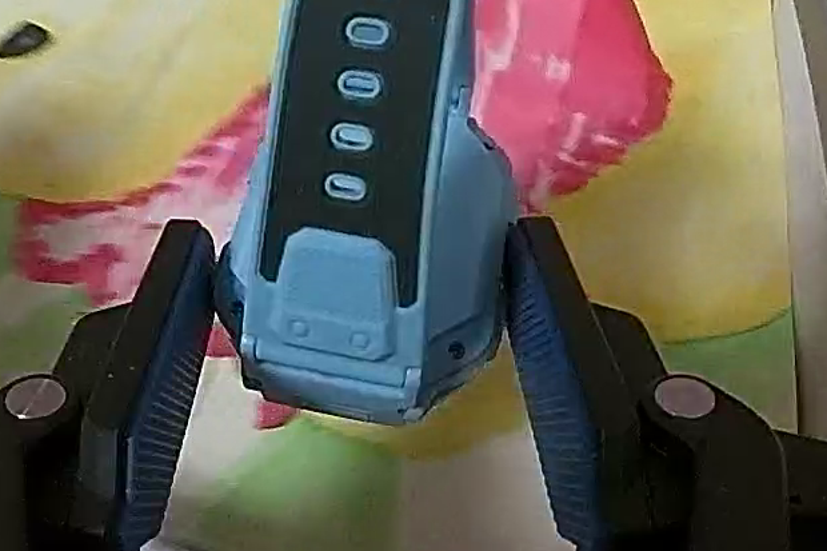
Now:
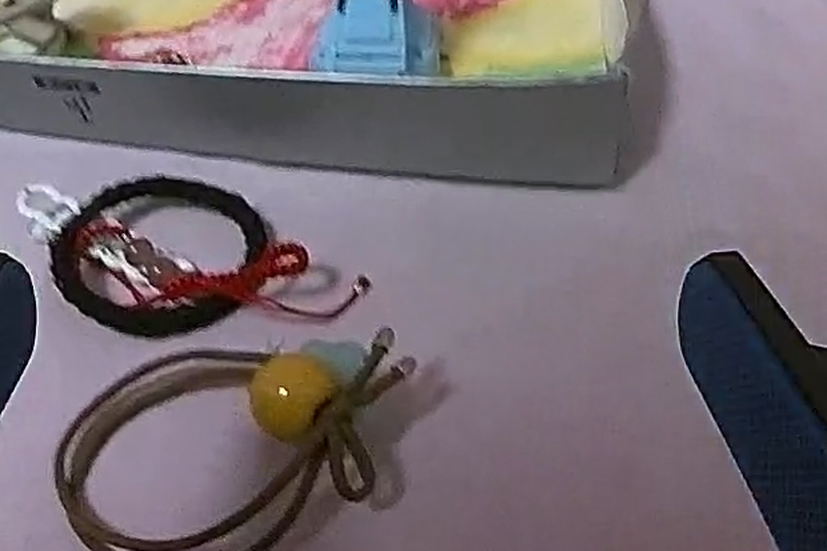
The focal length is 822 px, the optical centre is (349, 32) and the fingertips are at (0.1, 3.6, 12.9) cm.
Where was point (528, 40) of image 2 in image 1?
[677, 252]
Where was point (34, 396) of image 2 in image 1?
out of view
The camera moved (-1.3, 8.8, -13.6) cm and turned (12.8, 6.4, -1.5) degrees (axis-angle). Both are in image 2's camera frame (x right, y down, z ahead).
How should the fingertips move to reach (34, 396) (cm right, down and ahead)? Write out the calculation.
Same point in image 1: out of view, so can't triangulate
Depth by eye ≈ 16.3 cm
Right of the camera ≈ -7.1 cm
Down from the camera ≈ 8.3 cm
Offset = (right, down, depth) - fingertips = (-7.1, 8.3, 16.3) - (0.1, 3.6, 12.9) = (-7.2, 4.7, 3.4) cm
Is that point where the fingertips would close? no
